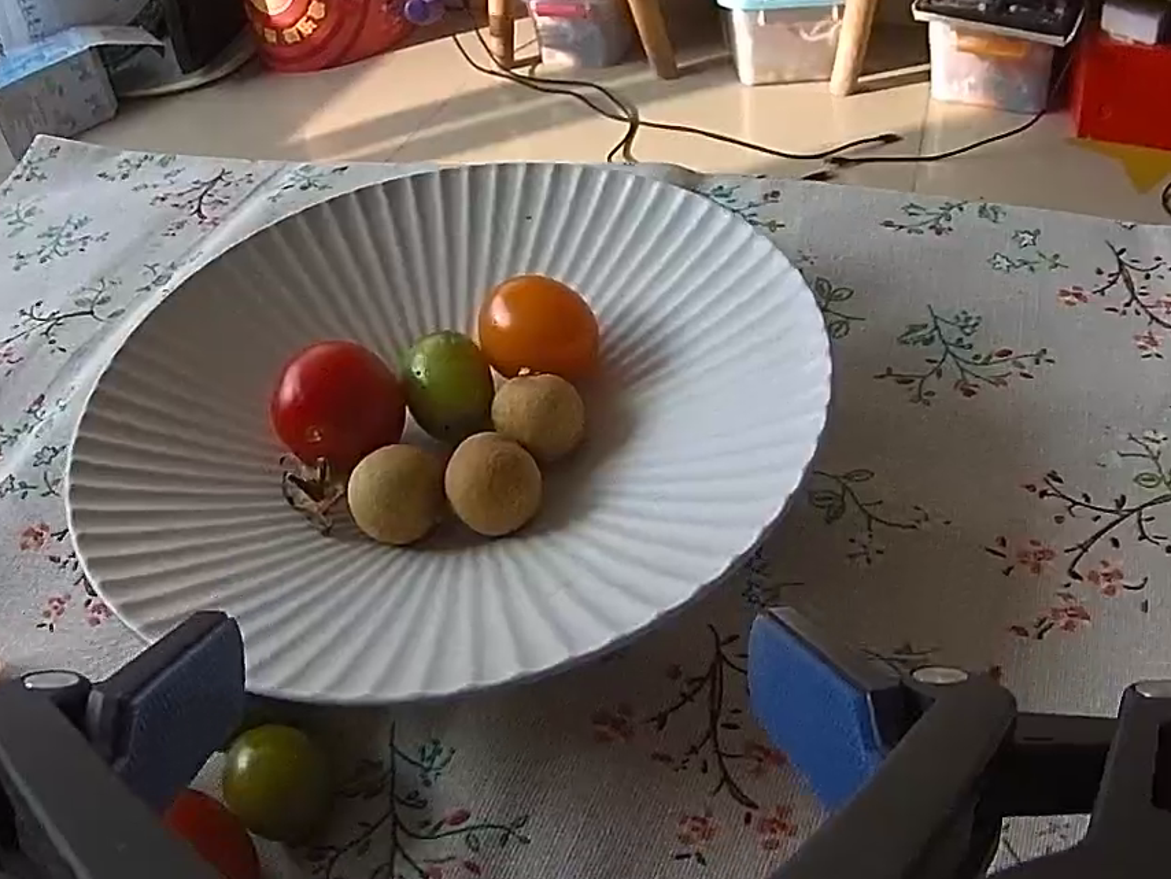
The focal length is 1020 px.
Q: With y measured upward from the image's bottom edge, which of the orange tomato at x=538, y=327 or the green fruit at x=279, y=785 comes first when sorting by y descending?
A: the orange tomato
Q: If you edit the photo so the green fruit at x=279, y=785 and the orange tomato at x=538, y=327 trade places, would the green fruit at x=279, y=785 then be on the right or left of the orange tomato at x=538, y=327?
A: right
Q: If this shot were displayed mirrored, like a selfie preview, is the green fruit at x=279, y=785 on the right or left of the orange tomato at x=538, y=327?
A: right
